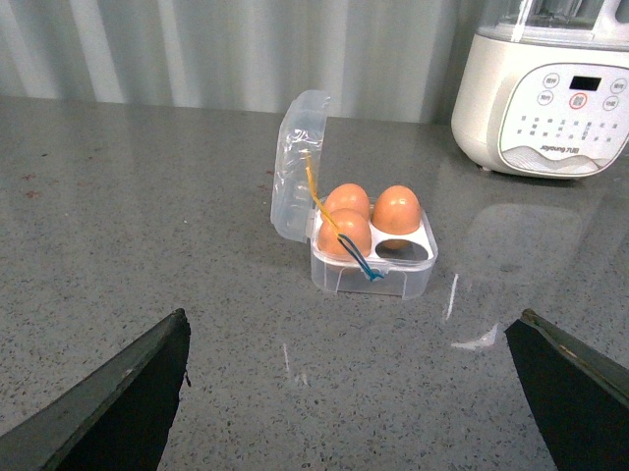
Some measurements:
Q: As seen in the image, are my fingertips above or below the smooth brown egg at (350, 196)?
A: Below
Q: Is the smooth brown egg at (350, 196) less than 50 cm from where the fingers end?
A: Yep
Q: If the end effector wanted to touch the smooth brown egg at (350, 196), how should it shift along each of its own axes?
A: 2.2 cm right, 6.3 cm down and 22.7 cm forward
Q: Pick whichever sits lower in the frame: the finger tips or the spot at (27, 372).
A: The spot at (27, 372)
